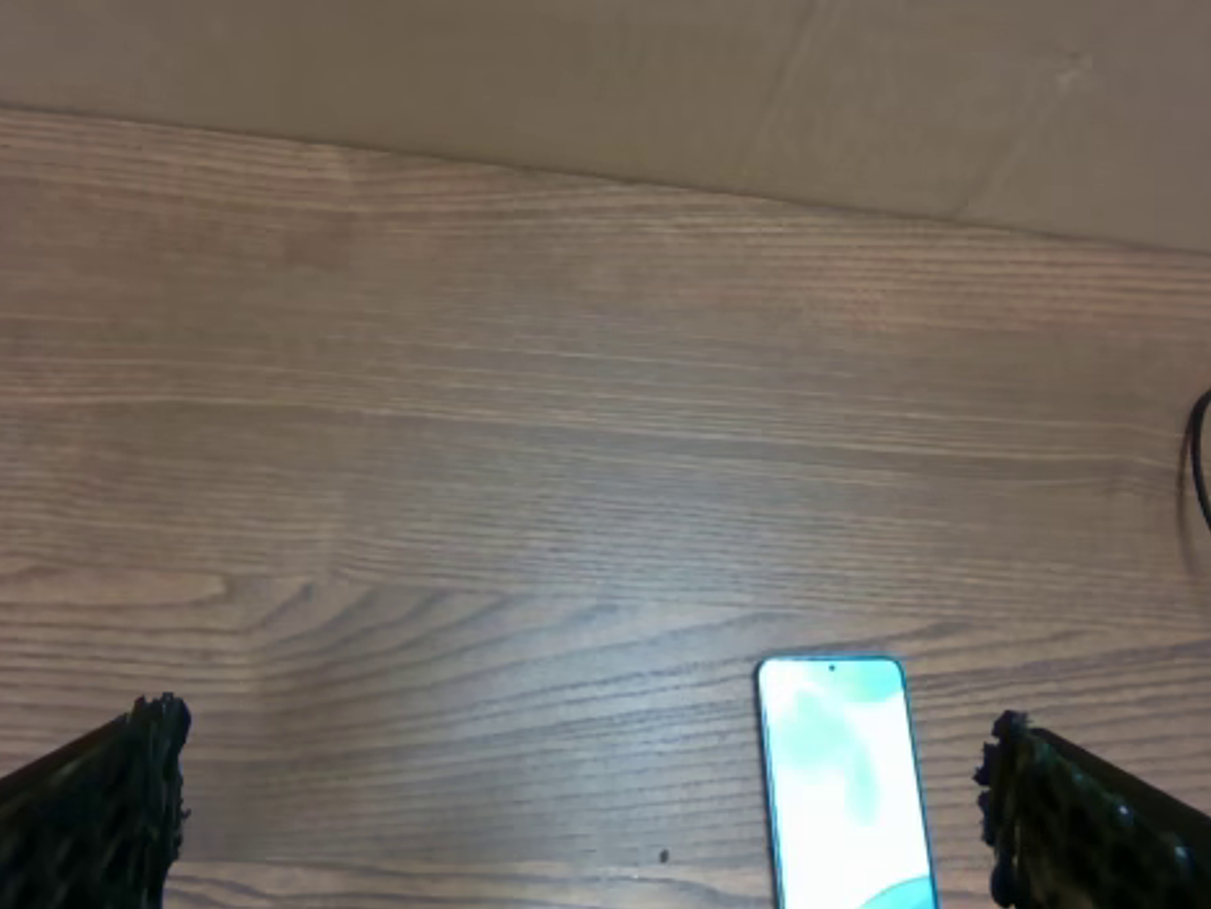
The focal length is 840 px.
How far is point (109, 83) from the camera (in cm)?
44.8
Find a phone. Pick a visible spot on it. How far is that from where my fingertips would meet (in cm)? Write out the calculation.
Where the fingertips would meet: pixel (590, 764), depth ~ 9.5 cm
Phone: pixel (840, 750), depth ~ 40.2 cm
Forward = object depth - fingertip depth = 40.2 - 9.5 = 30.7 cm
Right of the fingertips ~ 11.7 cm
Down from the fingertips ~ 10.2 cm
Distance = sqrt(forward**2 + right**2 + down**2) = sqrt(30.7**2 + 11.7**2 + 10.2**2) = 34.4 cm
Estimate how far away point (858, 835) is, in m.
0.391
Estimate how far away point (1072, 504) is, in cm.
47.5
